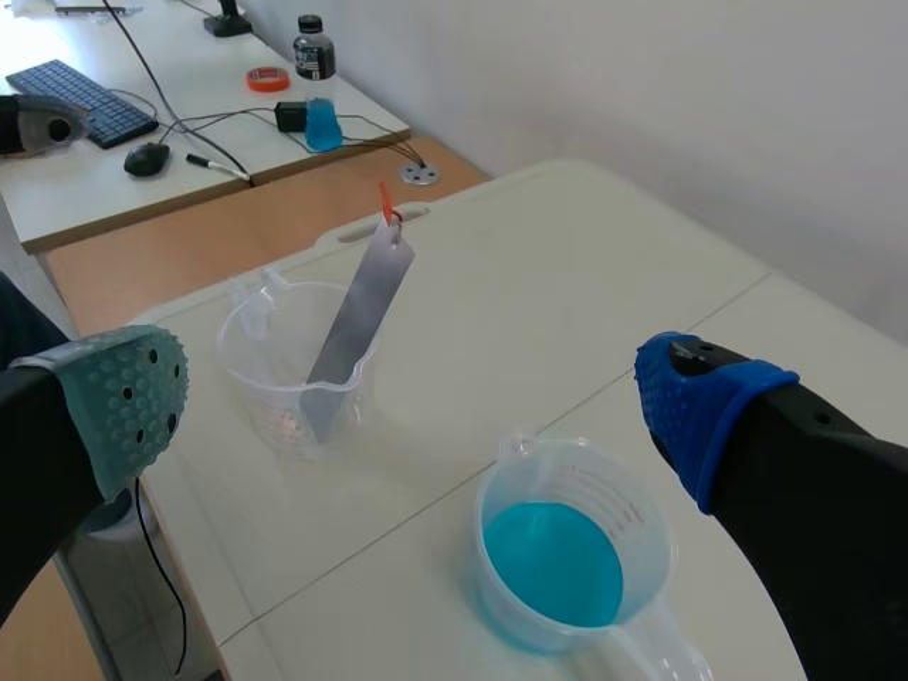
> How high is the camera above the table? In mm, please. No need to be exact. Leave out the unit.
320
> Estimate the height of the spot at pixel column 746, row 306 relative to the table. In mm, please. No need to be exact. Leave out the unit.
0
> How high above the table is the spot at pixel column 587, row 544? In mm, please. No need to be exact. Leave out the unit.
22
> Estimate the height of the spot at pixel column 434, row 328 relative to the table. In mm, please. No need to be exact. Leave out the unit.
0
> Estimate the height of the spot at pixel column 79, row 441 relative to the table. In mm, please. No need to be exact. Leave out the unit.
243
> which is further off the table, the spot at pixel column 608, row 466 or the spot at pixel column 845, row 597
spot at pixel column 845, row 597
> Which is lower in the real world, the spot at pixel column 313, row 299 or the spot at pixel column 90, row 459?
spot at pixel column 313, row 299
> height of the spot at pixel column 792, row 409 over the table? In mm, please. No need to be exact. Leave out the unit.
258
